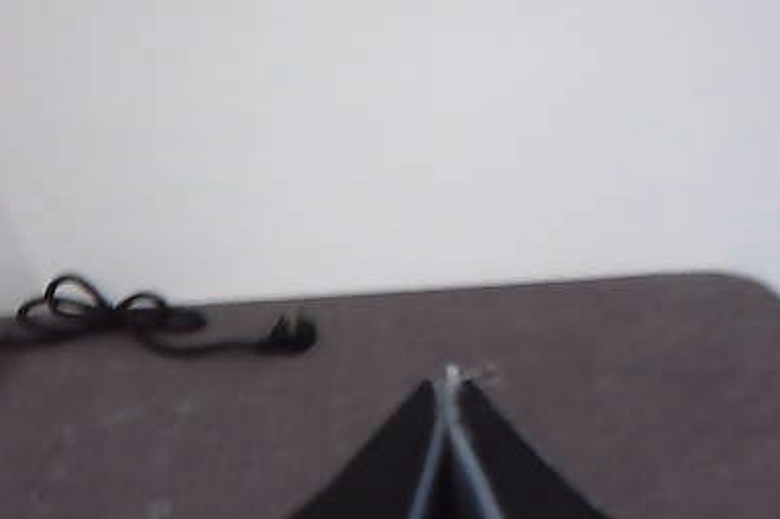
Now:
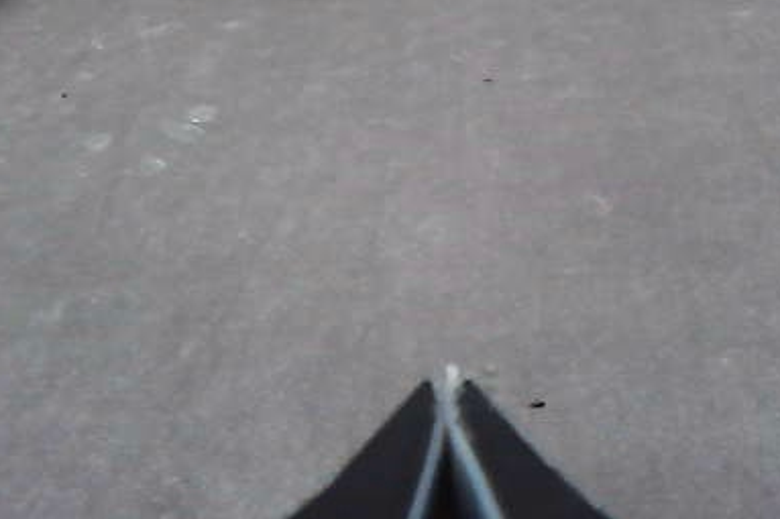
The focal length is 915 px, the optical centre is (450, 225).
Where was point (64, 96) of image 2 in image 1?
[42, 495]
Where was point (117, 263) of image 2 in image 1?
out of view
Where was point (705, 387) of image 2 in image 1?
out of view
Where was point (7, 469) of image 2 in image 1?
out of view
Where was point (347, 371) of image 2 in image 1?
out of view
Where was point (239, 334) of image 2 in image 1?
out of view
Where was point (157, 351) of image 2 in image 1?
out of view
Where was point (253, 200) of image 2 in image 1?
out of view
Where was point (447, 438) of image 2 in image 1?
on the gripper
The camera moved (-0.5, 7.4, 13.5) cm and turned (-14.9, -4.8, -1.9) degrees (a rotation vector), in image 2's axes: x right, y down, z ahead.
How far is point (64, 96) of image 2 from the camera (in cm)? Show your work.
In image 1: (42, 495)
Lens distortion: small
Without the rotation = (42, 495) rotated by (14.9, 4.8, 1.9) degrees = (140, 234)
Parallax in y = 234 − 96 = 138 px
Pixels from centre = 234 − 225 = 9 px
Depth = (focal length × move down − pixels from centre × move ahead) / parallax = (915 × 7.4 − 9 × 13.5) / 138 = (6771 − 121.5) / 138 = 6649.5 / 138 = 48.2 cm
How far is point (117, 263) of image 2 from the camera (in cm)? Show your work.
In image 1: out of view, so can't triangulate
Estimated depth ≈ 35.9 cm
